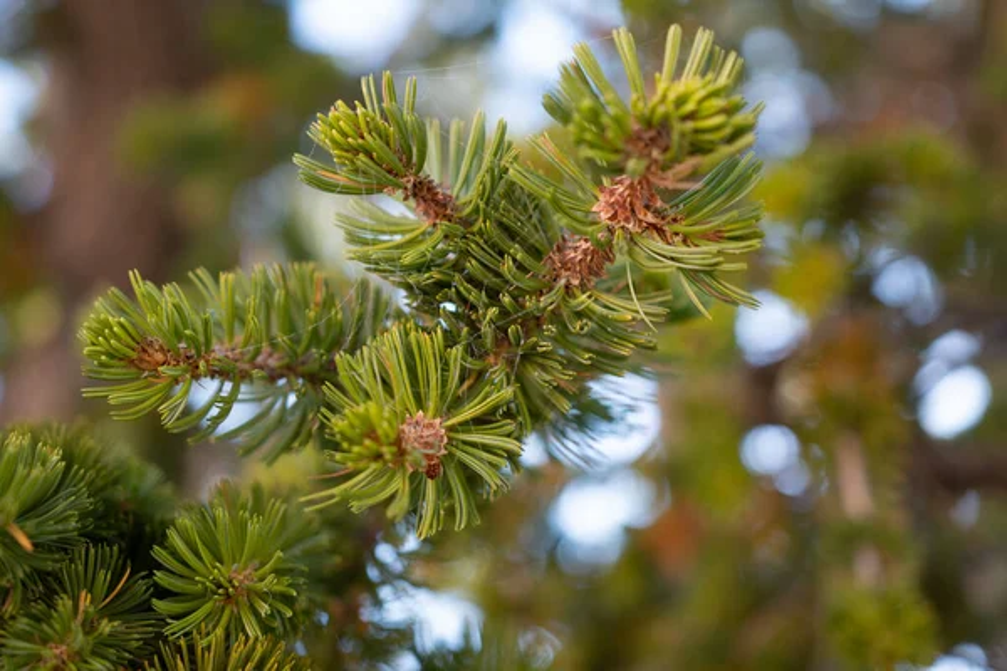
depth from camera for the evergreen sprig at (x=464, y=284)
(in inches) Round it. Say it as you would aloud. Seventeen inches
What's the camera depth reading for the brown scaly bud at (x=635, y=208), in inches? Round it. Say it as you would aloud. Sixteen inches
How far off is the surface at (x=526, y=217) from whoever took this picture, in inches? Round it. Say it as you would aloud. Eighteen inches
